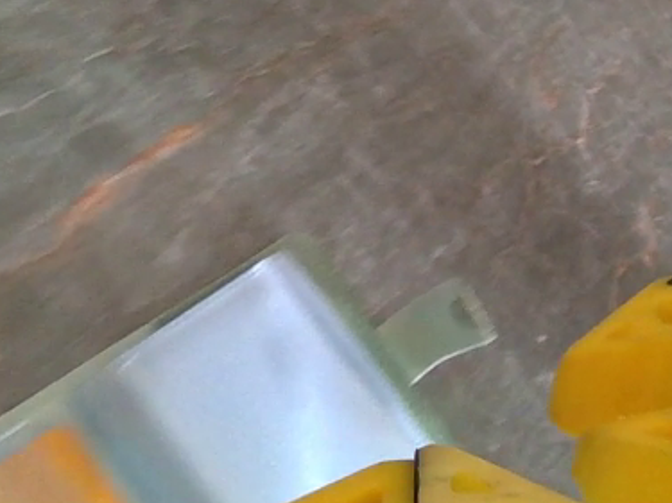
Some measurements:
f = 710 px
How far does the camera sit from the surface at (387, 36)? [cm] 28.5 centimeters
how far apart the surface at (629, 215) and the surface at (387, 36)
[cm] 15.2 centimeters
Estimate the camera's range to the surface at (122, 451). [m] 0.173 meters
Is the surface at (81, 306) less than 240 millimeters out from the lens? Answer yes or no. yes
